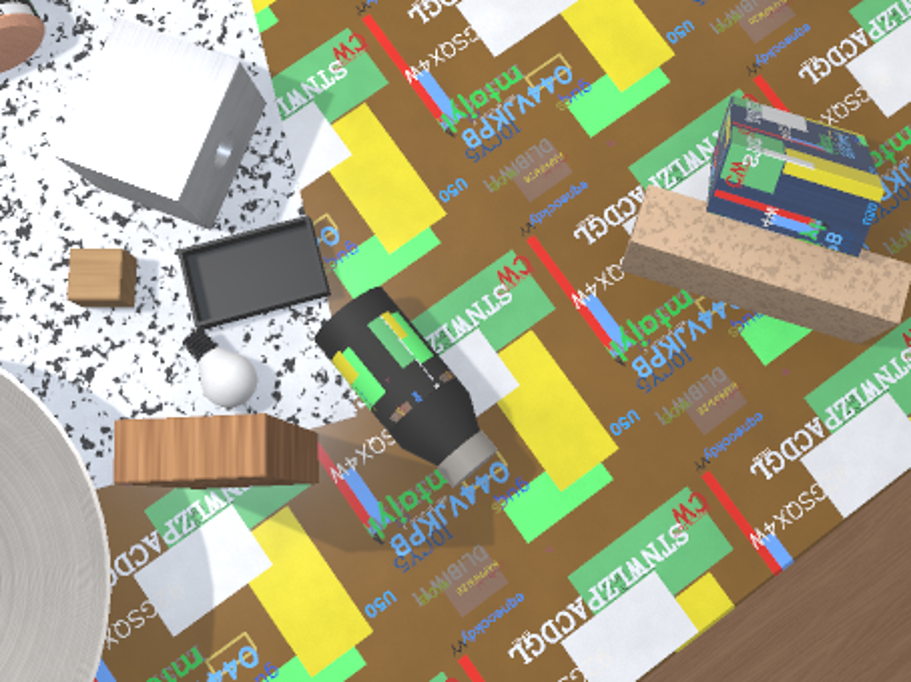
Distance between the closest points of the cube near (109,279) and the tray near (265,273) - 1 in
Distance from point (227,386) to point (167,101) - 6 in
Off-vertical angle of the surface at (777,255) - 90°
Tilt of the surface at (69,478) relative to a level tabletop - 43°
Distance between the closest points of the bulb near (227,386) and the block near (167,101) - 2 in
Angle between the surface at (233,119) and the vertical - 0°
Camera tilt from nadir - 8°
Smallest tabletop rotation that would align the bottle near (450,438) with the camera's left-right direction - 51°
